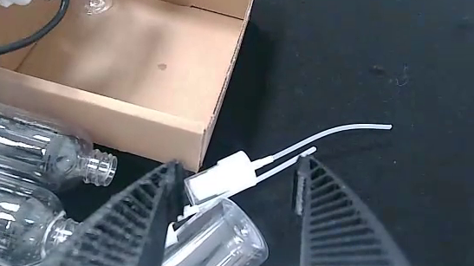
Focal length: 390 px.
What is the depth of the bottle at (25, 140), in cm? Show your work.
Real size: about 3.6 cm
Edges: (15, 175), (32, 116)
Apparent size = sqrt((32 - 15)^2 + (175 - 116)^2) = 61 px
Depth = focal length * real size / apparent size = 390 * 3.6 / 61 = 23.0 cm
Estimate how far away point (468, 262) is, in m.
0.23
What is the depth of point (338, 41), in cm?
31.6
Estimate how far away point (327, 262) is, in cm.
8.8
